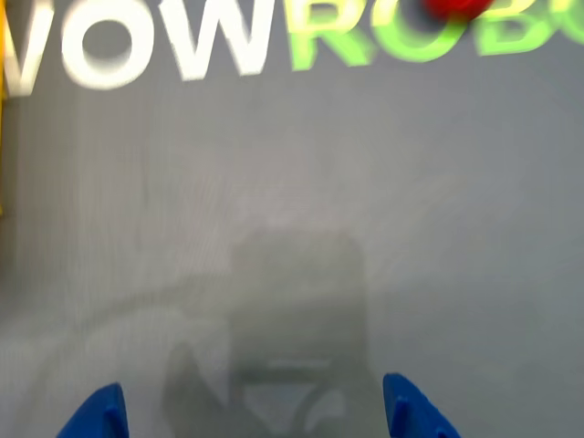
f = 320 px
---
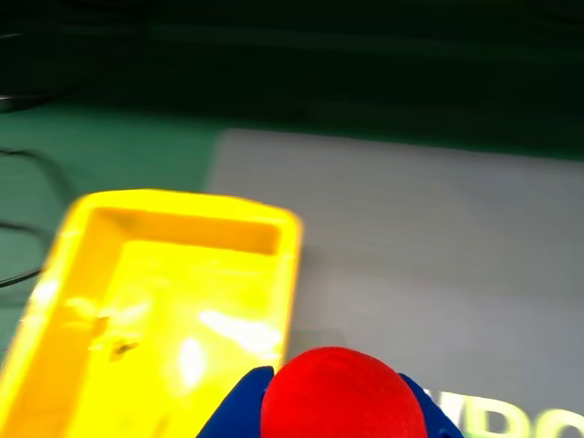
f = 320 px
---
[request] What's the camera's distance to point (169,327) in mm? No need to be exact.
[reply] 205 mm
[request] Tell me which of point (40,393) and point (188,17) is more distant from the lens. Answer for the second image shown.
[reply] point (188,17)
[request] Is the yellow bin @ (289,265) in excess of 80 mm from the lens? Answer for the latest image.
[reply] yes
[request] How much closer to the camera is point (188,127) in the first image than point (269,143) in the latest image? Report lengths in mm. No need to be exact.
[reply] 118 mm
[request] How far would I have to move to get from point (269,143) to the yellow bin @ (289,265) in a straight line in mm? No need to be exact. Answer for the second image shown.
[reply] 121 mm
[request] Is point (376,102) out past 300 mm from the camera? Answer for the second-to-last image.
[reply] no
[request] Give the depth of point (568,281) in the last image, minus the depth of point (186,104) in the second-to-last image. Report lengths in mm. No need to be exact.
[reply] 66 mm
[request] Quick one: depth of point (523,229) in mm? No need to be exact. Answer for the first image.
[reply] 144 mm
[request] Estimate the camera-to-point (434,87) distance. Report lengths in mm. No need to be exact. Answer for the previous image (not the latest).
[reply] 146 mm
